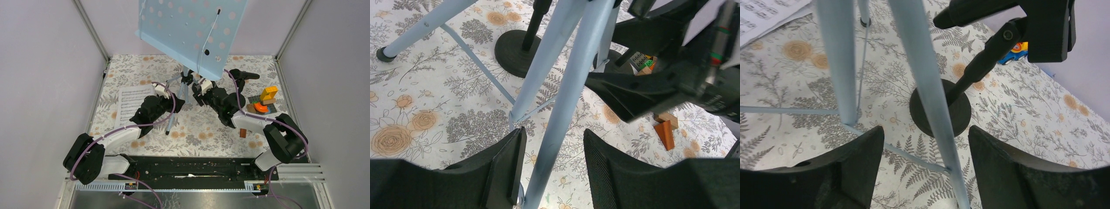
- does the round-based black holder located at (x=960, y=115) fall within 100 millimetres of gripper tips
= No.
